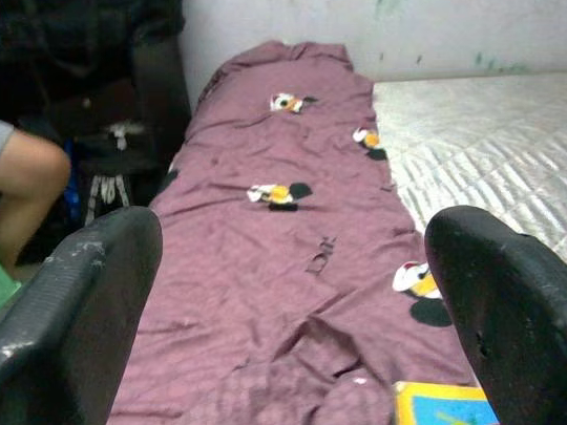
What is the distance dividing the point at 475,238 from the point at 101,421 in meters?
0.073

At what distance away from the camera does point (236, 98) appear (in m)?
1.158

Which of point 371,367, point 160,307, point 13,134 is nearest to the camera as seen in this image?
point 371,367

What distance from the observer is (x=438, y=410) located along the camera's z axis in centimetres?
41.1

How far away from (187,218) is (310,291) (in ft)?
0.982

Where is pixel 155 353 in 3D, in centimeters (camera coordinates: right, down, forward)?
(-15.2, 16.8, 50.6)

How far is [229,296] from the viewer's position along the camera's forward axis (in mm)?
584

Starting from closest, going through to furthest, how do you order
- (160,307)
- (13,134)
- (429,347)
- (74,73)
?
1. (429,347)
2. (160,307)
3. (13,134)
4. (74,73)

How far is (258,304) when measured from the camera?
56.4 centimetres

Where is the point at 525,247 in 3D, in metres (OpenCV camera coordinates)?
(0.040, 0.006, 0.071)

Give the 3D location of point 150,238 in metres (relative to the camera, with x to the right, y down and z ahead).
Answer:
(-0.030, 0.006, 0.097)

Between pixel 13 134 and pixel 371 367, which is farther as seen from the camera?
pixel 13 134

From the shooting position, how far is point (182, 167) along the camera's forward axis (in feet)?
3.036

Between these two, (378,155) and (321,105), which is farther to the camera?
(321,105)

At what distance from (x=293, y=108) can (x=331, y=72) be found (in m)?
0.189

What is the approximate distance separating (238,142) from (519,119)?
2.219ft

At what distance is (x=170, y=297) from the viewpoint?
1.946 ft

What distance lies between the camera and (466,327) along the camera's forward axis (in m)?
0.086

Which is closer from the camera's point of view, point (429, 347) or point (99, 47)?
point (429, 347)

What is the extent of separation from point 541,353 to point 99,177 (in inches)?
47.75

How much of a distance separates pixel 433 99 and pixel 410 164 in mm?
407

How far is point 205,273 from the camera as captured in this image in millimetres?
636

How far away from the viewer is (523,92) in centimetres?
118.8
